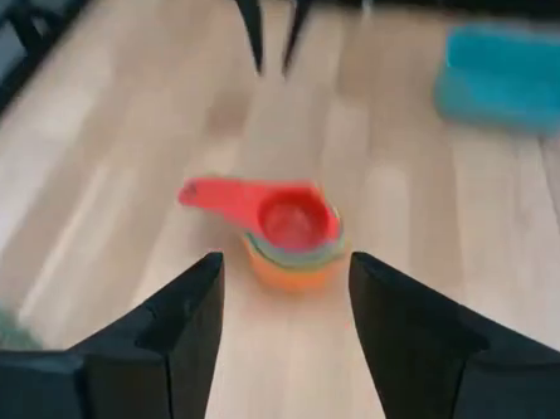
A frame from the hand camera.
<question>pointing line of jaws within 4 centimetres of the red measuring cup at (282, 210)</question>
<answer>no</answer>
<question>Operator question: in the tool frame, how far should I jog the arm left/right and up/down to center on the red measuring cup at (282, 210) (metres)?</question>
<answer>right 0.02 metres; down 0.07 metres</answer>
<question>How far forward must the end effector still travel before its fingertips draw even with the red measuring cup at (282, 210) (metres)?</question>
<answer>0.22 metres</answer>
